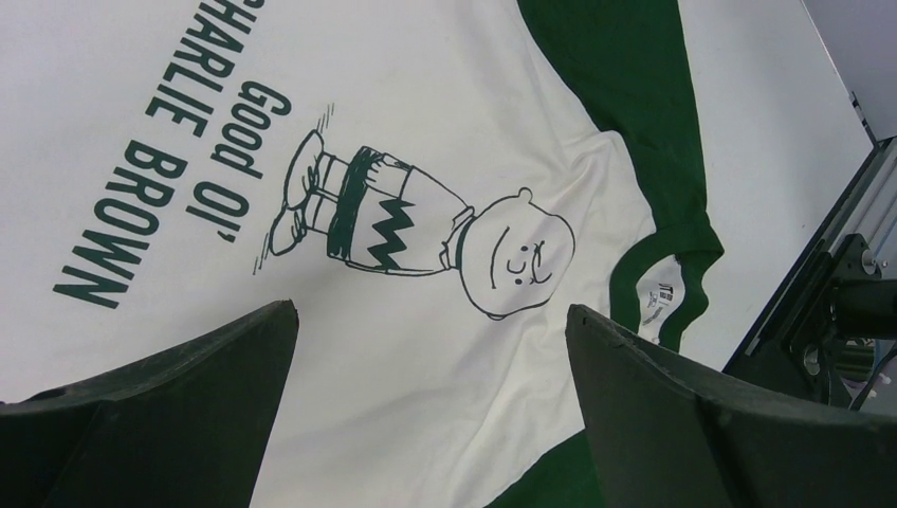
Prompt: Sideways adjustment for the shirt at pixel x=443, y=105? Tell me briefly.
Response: Estimate: 0.1 cm right.

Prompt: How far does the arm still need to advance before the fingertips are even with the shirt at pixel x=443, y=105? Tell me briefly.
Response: Roughly 21.4 cm ahead of the tips.

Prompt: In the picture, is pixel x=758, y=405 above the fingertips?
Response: No.

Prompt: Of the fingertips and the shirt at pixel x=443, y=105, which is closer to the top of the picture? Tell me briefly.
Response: The shirt at pixel x=443, y=105 is closer to the top edge than the fingertips.

